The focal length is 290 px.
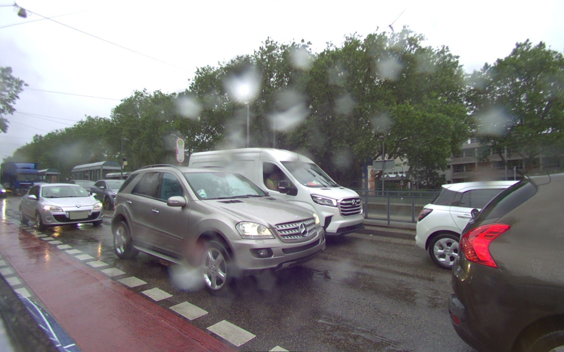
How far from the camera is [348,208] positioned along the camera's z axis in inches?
262

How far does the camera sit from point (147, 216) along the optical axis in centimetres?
491

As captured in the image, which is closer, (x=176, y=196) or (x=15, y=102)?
(x=176, y=196)

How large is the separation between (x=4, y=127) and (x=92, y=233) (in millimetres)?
40886

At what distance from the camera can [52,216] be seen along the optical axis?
8884 millimetres

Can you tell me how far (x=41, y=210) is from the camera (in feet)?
29.3

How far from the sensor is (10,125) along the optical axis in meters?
38.3

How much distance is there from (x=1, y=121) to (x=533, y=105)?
7013cm

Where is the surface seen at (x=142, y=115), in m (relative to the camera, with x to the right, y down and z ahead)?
(-25.89, -11.12, 56.30)

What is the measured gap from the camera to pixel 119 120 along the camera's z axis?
67.7 metres

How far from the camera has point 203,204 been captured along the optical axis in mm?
4128

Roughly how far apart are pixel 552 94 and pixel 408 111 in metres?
25.0

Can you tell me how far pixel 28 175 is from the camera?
3359 cm

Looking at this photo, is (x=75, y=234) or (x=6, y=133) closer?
(x=75, y=234)

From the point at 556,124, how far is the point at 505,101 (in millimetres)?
6232

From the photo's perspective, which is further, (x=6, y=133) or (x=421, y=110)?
(x=6, y=133)

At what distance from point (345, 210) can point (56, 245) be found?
853cm

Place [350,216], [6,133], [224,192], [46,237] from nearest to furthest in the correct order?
[224,192] < [350,216] < [46,237] < [6,133]

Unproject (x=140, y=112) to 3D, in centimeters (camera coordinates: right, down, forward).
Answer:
(-2811, -1250, 6028)

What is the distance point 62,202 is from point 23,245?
8.21 feet

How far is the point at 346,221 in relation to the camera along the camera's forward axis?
21.6ft

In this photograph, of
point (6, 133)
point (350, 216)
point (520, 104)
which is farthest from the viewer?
point (520, 104)

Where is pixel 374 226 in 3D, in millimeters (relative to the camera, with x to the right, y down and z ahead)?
(2915, 1490, 8771)
